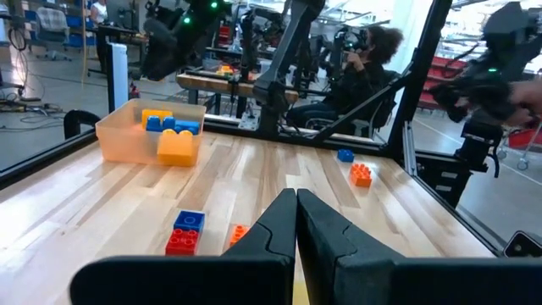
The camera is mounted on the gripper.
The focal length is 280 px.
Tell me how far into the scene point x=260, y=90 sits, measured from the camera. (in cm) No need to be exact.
71 centimetres
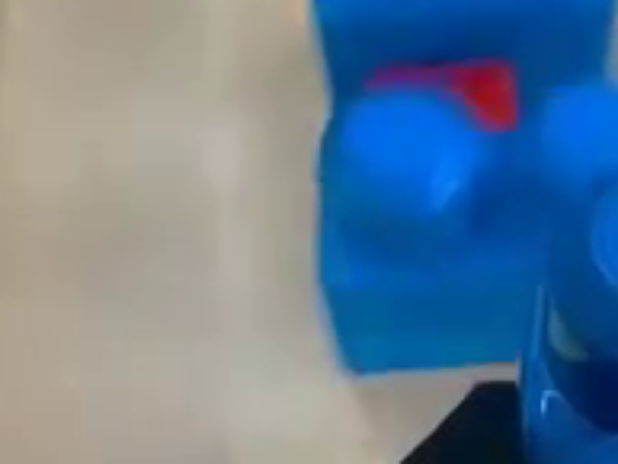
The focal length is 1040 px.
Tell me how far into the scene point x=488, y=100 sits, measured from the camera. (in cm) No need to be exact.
22 centimetres
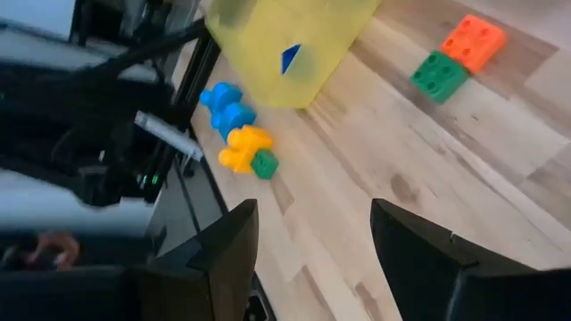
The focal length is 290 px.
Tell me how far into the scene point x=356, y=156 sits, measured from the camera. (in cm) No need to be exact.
32 centimetres
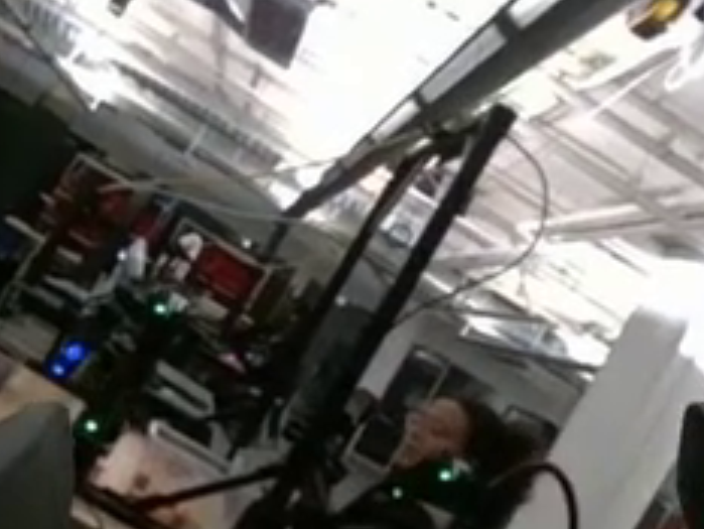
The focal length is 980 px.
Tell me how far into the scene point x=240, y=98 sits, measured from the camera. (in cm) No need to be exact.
541 centimetres
